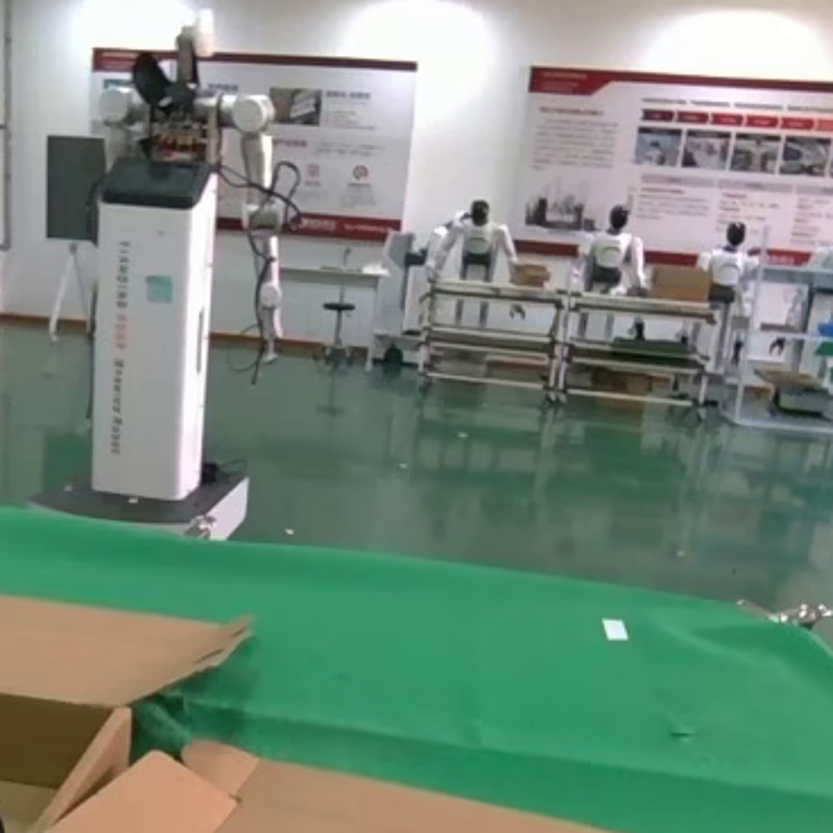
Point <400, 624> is 0 cm above the work surface.
